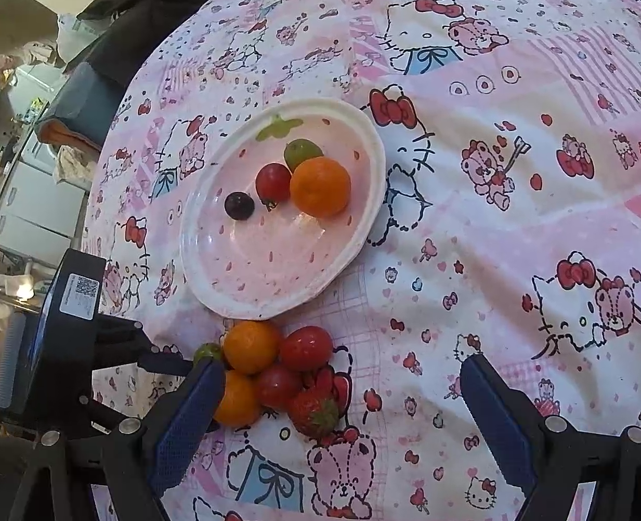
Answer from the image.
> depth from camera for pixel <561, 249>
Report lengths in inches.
5.5 inches
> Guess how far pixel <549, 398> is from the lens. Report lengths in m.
0.119 meters
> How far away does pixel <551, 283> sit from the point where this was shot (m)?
0.133 meters
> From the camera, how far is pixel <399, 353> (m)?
0.180 meters
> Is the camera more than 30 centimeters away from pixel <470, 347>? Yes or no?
no
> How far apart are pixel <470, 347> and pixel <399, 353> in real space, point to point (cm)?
4.4 centimeters
